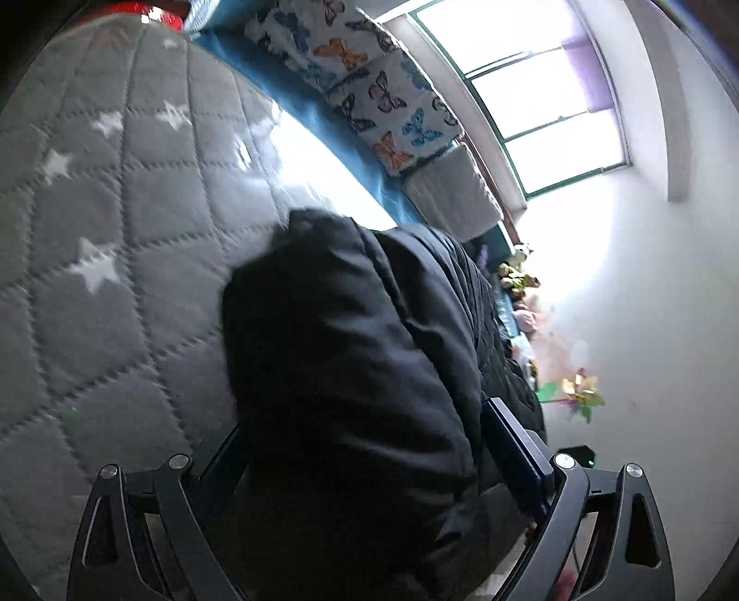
i need the depth for the surface at x=195, y=289
[centimetres] Tell me briefly.

The surface at x=195, y=289 lies at roughly 11.1 cm from the camera.

i need the depth for the surface at x=525, y=162
[centimetres] Tell me briefly.

The surface at x=525, y=162 lies at roughly 206.5 cm from the camera.

i need the depth for the surface at x=172, y=127
[centimetres] Tell me briefly.

The surface at x=172, y=127 lies at roughly 11.1 cm from the camera.

i need the depth for the surface at x=554, y=183
[centimetres] Tell me briefly.

The surface at x=554, y=183 lies at roughly 217.3 cm from the camera.

i need the depth for the surface at x=320, y=273
[centimetres] Tell me briefly.

The surface at x=320, y=273 lies at roughly 10.6 cm from the camera.

i need the depth for the surface at x=480, y=232
[centimetres] Tell me briefly.

The surface at x=480, y=232 lies at roughly 168.4 cm from the camera.

How far would I have to move to get from the surface at x=554, y=183 to the surface at x=195, y=289 in a straight line? [centimetres] Tell me briefly.

The 3D distance between the surface at x=554, y=183 and the surface at x=195, y=289 comes to 316.9 cm.

